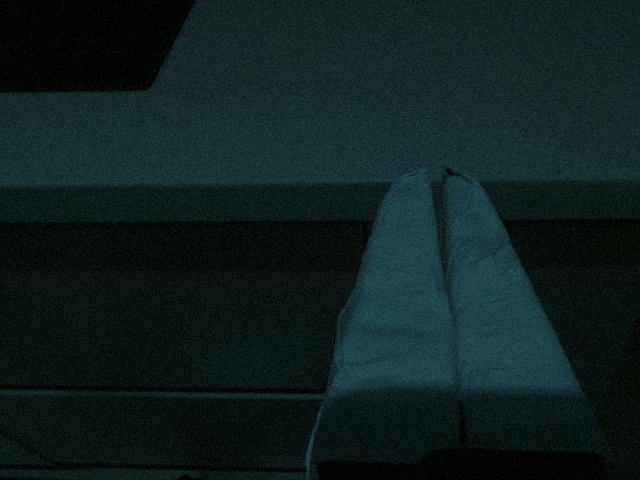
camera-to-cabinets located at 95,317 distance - 0.534 metres.
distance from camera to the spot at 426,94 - 0.391 metres.
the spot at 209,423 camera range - 0.742 metres.
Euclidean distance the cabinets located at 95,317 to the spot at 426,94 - 0.368 metres.
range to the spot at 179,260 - 0.449 metres.
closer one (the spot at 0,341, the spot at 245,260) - The spot at 245,260.
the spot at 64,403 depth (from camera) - 0.715 metres.
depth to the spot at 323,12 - 0.474 metres.
